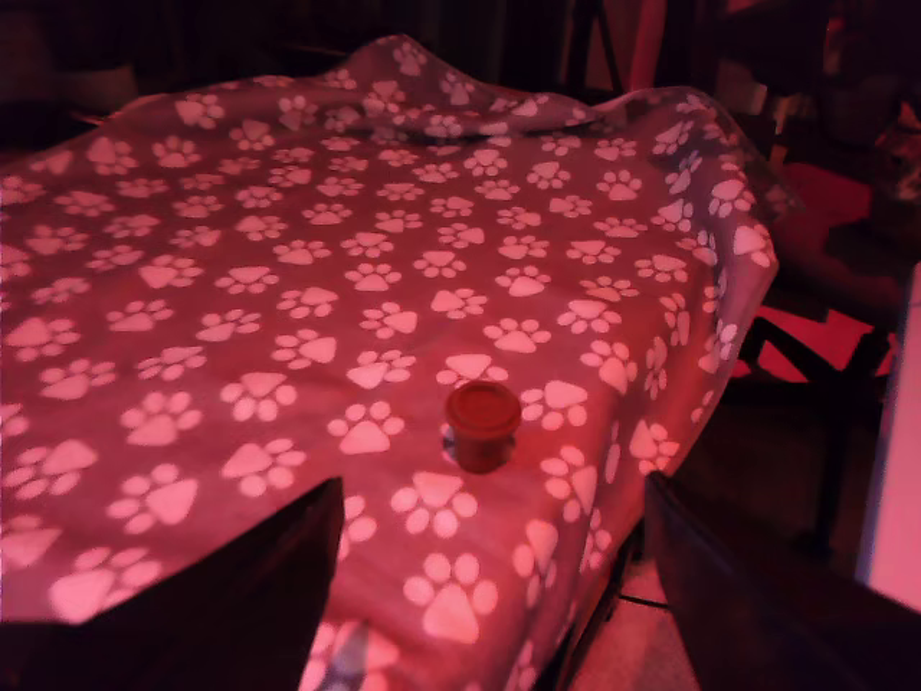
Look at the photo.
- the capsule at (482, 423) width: 1.0 in
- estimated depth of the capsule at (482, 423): 9.8 in
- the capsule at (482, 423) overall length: 1.5 in
